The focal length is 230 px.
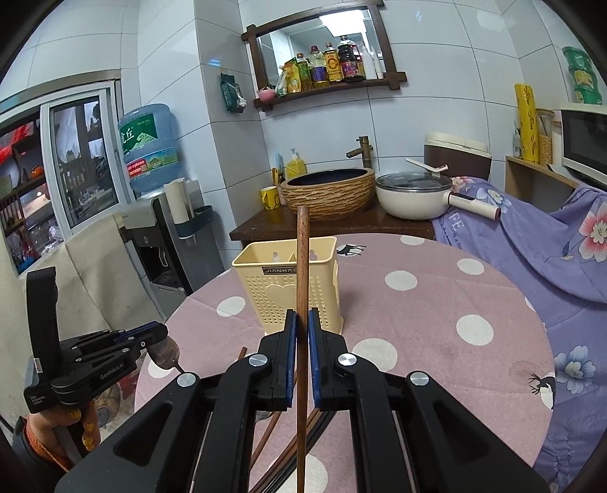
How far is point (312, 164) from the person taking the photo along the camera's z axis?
1150mm

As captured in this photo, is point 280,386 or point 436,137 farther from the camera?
point 436,137

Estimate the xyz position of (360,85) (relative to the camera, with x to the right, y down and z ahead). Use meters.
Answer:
(0.257, -0.760, 0.813)

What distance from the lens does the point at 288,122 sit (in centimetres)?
107.6

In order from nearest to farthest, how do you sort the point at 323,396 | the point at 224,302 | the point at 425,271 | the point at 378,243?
the point at 323,396 < the point at 425,271 < the point at 224,302 < the point at 378,243

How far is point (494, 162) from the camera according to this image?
2.591 feet

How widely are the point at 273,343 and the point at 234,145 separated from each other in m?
1.061

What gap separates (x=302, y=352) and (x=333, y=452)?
0.190m

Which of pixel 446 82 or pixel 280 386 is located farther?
pixel 446 82

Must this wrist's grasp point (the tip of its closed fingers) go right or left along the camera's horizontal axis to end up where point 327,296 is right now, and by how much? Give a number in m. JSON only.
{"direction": "right", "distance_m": 0.031}

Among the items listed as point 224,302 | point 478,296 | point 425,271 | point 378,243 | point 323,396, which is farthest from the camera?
point 378,243

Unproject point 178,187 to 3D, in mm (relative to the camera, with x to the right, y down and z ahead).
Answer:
(-467, -253, 757)

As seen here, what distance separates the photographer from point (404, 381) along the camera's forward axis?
0.224ft

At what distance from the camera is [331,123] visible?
101.1 centimetres

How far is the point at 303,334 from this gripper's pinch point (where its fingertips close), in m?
0.011

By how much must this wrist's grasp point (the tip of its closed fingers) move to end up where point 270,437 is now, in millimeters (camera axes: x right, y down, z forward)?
(-42, 189, 92)

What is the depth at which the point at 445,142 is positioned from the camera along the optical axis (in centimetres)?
69.0

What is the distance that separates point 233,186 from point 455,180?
91.1cm

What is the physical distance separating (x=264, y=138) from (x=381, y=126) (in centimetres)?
62.6

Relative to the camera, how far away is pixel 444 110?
77.6 cm

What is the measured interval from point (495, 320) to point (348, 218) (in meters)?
0.613

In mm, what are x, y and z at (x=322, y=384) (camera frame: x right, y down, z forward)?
(6, 44, 70)

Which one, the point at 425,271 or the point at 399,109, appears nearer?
the point at 425,271

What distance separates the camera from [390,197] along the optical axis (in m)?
0.697

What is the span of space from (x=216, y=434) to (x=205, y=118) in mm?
1043

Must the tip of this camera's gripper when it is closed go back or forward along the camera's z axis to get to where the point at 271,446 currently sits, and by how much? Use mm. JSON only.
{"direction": "forward", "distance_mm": 80}

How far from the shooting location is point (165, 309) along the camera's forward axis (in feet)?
3.564
